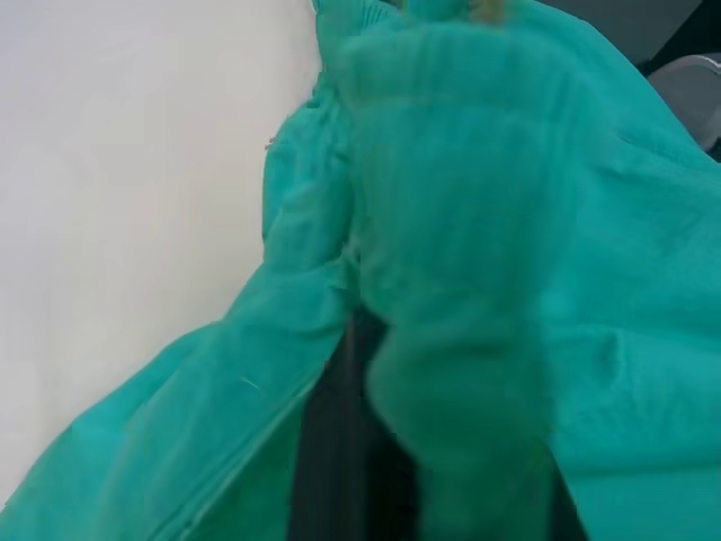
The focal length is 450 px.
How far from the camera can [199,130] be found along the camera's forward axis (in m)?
0.21

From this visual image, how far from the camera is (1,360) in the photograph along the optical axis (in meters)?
0.17

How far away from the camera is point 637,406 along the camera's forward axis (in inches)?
3.72

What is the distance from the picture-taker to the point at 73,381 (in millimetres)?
166

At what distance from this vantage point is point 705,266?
0.342ft

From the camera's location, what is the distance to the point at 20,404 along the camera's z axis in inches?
6.42

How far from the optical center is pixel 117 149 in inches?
8.54

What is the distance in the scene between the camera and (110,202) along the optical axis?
0.667 ft

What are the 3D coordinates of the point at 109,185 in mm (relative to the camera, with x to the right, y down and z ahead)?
(-118, -42, 208)

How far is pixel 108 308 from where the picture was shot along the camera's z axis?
0.584 ft
